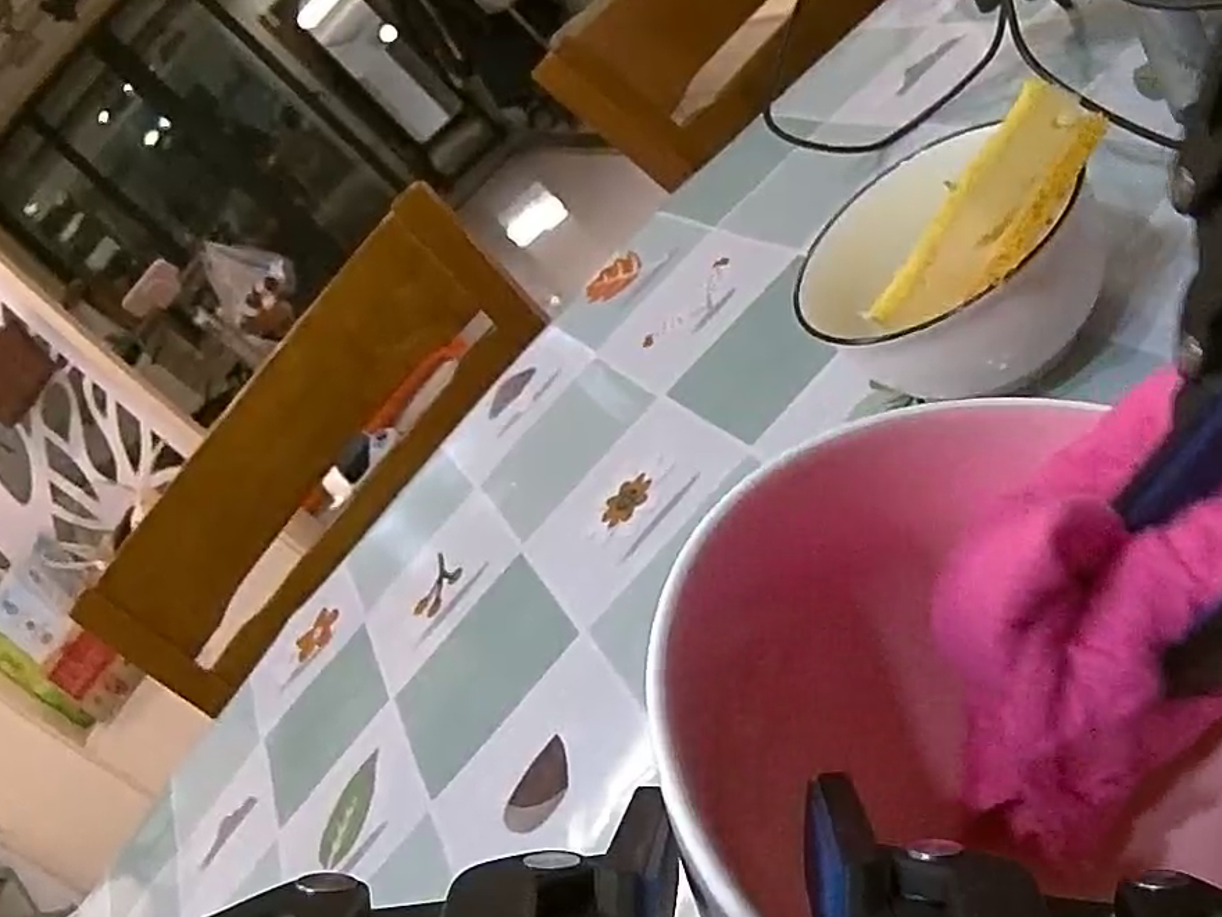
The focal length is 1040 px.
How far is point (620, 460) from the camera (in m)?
0.508
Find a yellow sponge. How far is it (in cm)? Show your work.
Location: (1000, 204)
Edge pixels: (948, 190), (1034, 252)
Apparent size = √((1034 − 948)² + (252 − 190)²) = 106 px
Actual size ≈ 3.1 cm
Depth = focal length × actual size ÷ apparent size = 1040 × 3.1 ÷ 106 = 30.4 cm
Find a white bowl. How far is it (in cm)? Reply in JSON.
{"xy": [1000, 329], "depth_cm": 31.2}
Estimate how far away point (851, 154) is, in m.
0.563
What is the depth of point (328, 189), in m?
4.437
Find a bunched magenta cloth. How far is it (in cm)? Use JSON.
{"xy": [1111, 621], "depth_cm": 17.0}
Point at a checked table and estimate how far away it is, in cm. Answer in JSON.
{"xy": [389, 705], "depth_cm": 50.9}
